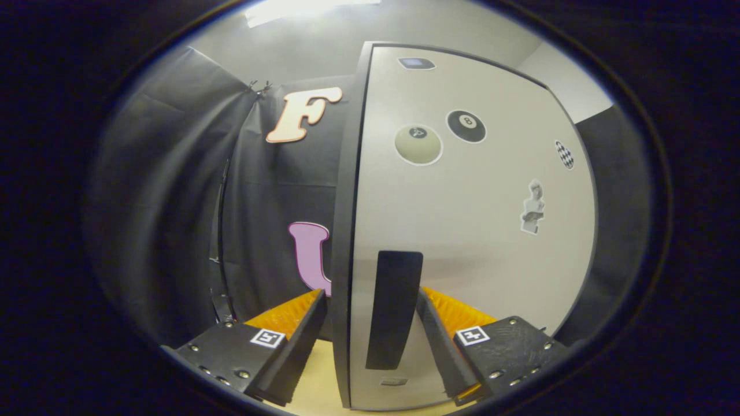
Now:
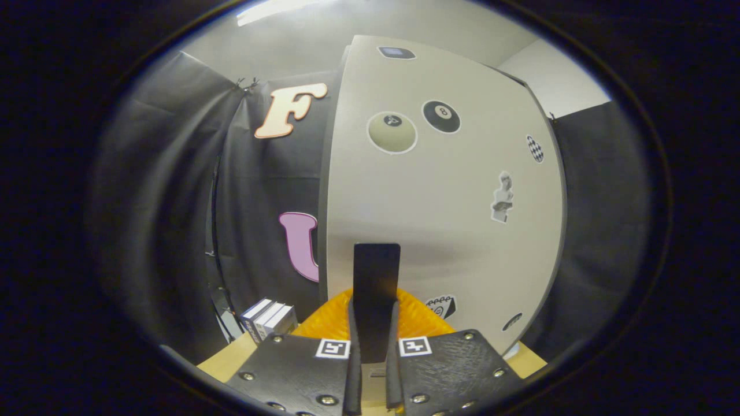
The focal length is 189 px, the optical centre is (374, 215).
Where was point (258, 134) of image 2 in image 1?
[269, 138]
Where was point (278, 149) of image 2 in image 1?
[290, 155]
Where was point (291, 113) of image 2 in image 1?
[305, 117]
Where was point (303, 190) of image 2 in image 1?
[314, 198]
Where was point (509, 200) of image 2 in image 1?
[540, 210]
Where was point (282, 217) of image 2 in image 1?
[292, 227]
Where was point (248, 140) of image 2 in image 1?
[260, 145]
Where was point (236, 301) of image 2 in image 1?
[238, 309]
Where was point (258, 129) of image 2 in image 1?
[270, 133]
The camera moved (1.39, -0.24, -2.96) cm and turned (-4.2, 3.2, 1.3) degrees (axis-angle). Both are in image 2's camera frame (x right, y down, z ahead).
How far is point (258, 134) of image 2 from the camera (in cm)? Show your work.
Match in image 1: (269, 138)
Lens distortion: too large to triangulate
Depth by eye: about 55.3 cm
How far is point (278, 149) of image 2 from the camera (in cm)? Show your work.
Match in image 1: (290, 155)
Lens distortion: too large to triangulate
Depth by eye: about 55.8 cm
